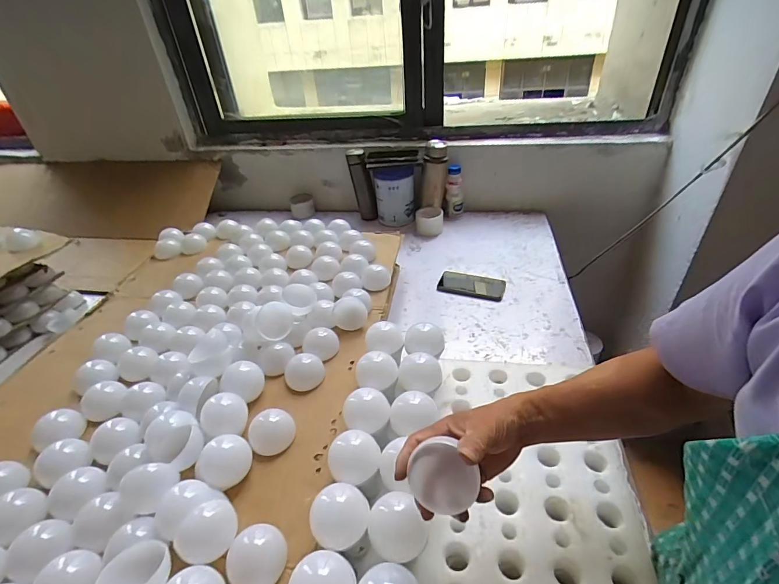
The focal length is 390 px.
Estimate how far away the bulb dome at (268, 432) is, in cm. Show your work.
Edges: (271, 408), (271, 456)
True size ≈ 7.0 cm
Size in pixels = 456 − 408 = 48 px
Distance = focal length × true size ÷ size in pixels = 390 × 7.0 ÷ 48 = 56.9 cm
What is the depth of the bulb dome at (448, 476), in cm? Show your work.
Edges: (443, 436), (443, 515)
True size ≈ 7.4 cm
Size in pixels = 515 − 436 = 79 px
Distance = focal length × true size ÷ size in pixels = 390 × 7.4 ÷ 79 = 36.5 cm
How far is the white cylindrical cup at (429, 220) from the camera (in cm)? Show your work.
Edges: (429, 206), (429, 237)
True size ≈ 9.7 cm
Size in pixels = 237 − 206 = 31 px
Distance = focal length × true size ÷ size in pixels = 390 × 9.7 ÷ 31 = 122.0 cm
